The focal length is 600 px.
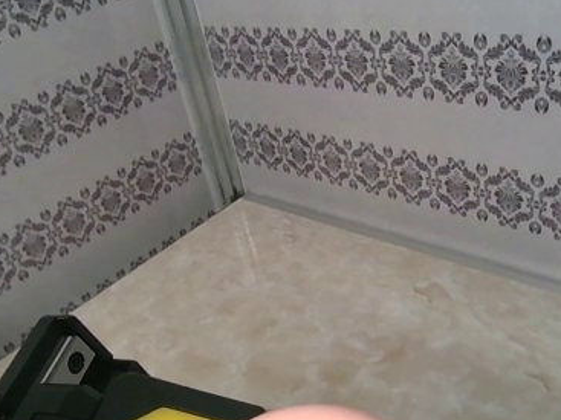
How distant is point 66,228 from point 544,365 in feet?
1.951

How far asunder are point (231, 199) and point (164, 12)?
11.47 inches

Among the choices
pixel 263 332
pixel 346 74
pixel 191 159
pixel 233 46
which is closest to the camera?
pixel 263 332

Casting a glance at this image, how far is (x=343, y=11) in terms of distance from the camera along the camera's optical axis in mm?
666

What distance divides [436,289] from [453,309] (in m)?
0.037

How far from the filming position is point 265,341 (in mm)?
620

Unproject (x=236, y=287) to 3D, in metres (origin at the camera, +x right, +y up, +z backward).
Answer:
(-0.053, -0.093, -0.713)

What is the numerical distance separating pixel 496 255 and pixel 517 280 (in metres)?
0.044

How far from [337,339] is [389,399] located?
9.6 centimetres

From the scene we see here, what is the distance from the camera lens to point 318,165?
0.810m

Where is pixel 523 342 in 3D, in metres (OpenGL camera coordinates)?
(0.224, -0.122, -0.542)

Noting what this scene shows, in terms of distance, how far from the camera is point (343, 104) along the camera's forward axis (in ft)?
2.391

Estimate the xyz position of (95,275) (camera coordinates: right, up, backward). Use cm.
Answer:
(-25.8, -9.2, -83.5)

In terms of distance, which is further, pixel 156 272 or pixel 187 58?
pixel 187 58

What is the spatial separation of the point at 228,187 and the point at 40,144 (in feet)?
0.985

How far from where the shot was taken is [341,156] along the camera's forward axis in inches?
30.41

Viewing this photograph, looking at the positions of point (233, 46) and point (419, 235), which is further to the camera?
point (233, 46)

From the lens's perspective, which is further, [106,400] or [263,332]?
[263,332]

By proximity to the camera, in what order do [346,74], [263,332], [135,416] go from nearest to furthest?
[135,416] < [263,332] < [346,74]

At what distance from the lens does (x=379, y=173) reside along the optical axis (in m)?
0.740

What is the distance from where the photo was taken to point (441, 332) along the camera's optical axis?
0.577 metres

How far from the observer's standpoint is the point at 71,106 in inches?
30.13

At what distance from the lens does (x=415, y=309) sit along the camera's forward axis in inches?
24.19
